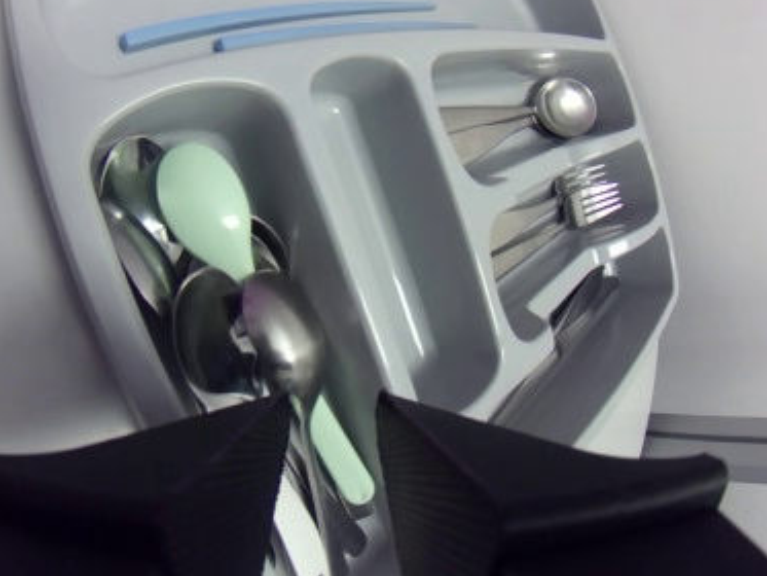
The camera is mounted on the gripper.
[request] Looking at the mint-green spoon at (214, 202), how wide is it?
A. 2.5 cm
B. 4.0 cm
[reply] A.
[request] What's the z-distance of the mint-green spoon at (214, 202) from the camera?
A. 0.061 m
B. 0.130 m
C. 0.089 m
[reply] B.
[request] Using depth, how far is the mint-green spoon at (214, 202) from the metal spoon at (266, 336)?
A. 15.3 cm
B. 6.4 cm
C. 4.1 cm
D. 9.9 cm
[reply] C.
